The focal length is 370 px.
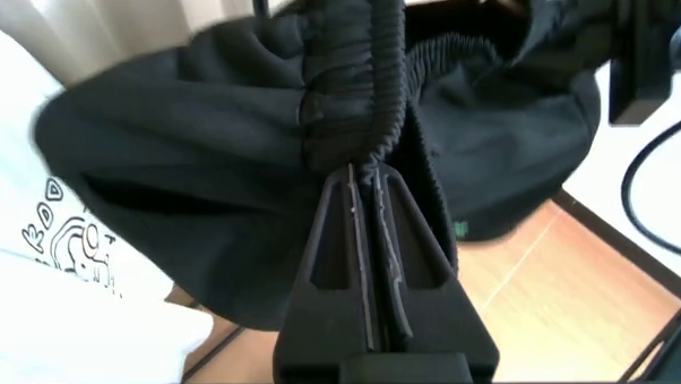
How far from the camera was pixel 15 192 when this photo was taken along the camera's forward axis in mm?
407

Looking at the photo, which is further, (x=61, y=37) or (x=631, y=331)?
(x=631, y=331)

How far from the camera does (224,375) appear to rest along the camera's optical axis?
115.3 centimetres

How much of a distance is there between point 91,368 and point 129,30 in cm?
52.0

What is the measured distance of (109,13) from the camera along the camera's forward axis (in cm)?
56.8

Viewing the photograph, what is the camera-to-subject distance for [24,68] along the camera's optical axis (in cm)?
46.7

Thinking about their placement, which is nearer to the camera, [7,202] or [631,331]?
[7,202]

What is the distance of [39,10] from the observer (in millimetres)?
486

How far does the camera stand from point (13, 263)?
0.34 metres

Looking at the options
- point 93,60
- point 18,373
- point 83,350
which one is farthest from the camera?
point 93,60

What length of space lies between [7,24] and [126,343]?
1.528ft

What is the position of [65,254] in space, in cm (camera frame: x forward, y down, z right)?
(49.2, 8.5, -37.5)

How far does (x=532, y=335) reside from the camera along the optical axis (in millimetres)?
1247

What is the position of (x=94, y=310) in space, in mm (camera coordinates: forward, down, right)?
(454, 149, -309)

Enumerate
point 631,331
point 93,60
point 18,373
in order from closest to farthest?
point 18,373, point 93,60, point 631,331

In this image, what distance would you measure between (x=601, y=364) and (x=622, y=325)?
175 mm

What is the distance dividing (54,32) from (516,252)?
146.9 cm

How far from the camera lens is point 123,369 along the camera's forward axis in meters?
0.55

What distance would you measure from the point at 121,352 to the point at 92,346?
94 mm

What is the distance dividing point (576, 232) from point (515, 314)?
45.8cm

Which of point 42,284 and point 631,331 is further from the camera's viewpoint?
point 631,331

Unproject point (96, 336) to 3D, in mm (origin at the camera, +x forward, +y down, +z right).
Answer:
(467, 188, -316)

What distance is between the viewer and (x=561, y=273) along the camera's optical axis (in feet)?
4.50
